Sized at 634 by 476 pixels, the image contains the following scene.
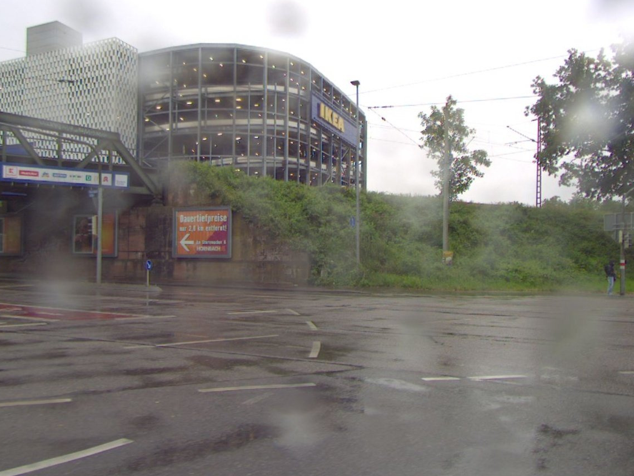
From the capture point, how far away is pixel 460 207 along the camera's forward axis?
45.1 metres

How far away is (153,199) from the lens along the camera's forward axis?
33.0 meters

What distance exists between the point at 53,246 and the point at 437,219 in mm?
26260

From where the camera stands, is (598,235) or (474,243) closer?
(474,243)

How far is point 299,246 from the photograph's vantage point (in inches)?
1151

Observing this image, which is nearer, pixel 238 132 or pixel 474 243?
pixel 474 243

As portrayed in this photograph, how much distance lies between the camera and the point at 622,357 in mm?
8664

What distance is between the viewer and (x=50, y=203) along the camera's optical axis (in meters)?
37.4

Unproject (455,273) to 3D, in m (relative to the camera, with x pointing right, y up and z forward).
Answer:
(7.09, -1.75, 29.34)

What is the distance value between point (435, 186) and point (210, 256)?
16.6 m

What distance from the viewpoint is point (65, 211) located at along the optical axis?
114 ft

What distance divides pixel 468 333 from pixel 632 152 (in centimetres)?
4398

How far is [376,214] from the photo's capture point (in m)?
35.0

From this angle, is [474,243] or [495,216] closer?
[474,243]

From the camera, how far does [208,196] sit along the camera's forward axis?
31.0 m

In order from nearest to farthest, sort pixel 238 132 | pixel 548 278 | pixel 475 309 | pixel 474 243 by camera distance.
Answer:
pixel 475 309
pixel 548 278
pixel 474 243
pixel 238 132

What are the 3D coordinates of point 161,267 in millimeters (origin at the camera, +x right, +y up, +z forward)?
(-9315, -1669, 31974)

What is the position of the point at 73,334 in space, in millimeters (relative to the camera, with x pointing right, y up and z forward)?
(-4425, -1684, 9501)

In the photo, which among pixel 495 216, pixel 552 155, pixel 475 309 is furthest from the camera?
pixel 552 155

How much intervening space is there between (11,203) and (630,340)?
38.5m

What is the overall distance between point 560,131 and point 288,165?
133 ft

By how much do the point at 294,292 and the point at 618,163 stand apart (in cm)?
3155

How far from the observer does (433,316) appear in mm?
13452
